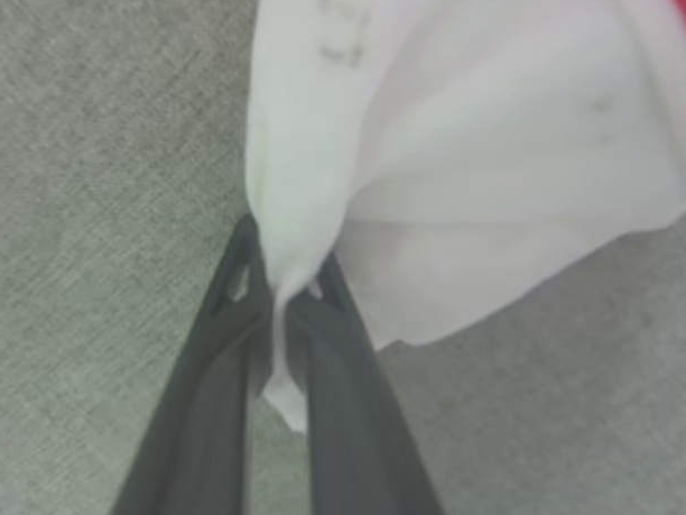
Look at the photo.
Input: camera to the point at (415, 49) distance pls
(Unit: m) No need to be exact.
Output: 0.08 metres
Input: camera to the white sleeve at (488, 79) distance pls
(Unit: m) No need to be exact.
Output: 0.08 metres
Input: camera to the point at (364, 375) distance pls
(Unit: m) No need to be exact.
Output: 0.07 metres
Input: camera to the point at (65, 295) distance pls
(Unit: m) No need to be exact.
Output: 0.11 metres
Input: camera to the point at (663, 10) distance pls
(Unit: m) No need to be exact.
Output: 0.07 metres
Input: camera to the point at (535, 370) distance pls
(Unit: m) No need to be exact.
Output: 0.10 metres
